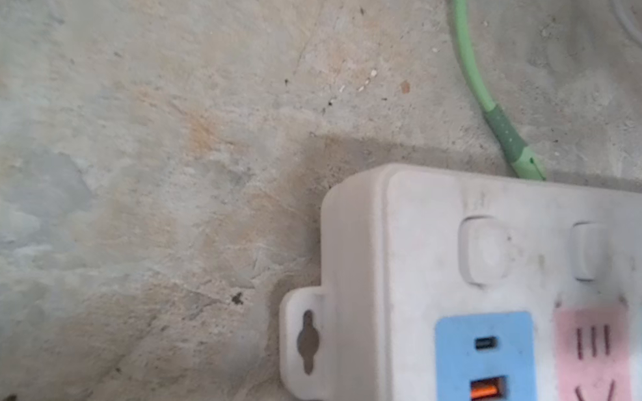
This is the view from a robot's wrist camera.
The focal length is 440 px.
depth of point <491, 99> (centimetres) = 15.8
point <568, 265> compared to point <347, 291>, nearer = point <347, 291>
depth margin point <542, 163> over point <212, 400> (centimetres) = 7.2
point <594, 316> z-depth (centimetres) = 12.6
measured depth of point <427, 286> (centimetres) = 9.8
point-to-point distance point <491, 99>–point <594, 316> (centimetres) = 7.3
